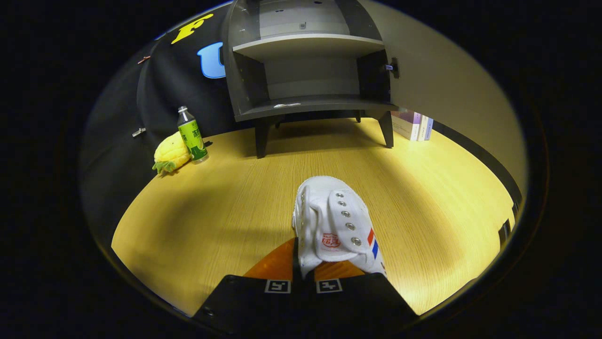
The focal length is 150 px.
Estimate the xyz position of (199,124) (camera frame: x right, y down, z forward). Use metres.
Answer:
(-0.516, -0.291, 0.586)

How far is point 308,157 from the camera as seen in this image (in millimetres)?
336

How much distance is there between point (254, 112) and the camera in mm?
277

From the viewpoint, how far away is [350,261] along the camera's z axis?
0.318ft

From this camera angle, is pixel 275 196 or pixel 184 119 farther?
pixel 184 119

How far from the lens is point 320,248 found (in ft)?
0.35

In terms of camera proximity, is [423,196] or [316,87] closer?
[423,196]

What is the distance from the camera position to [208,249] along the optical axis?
160 millimetres

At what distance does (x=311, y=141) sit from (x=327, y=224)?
317 millimetres

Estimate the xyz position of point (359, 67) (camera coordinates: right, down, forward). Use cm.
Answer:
(19.2, -43.1, 37.9)

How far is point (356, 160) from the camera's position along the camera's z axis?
0.31 m

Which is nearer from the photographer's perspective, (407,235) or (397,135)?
(407,235)

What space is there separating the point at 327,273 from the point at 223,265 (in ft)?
0.47

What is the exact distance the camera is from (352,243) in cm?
10.8

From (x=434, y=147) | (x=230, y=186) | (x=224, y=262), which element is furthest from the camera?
(x=434, y=147)

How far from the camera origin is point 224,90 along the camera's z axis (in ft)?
1.65

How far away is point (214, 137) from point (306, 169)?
1.768 ft

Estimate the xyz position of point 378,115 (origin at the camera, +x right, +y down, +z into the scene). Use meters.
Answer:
(0.173, -0.162, 0.302)

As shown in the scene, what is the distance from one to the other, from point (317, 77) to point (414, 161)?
1.465 feet

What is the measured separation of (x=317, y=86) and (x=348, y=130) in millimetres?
226

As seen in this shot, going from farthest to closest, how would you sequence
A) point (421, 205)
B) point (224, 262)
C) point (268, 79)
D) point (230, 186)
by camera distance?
point (268, 79) > point (230, 186) > point (421, 205) > point (224, 262)

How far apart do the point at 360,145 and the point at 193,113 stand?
747 millimetres

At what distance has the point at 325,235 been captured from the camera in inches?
4.65
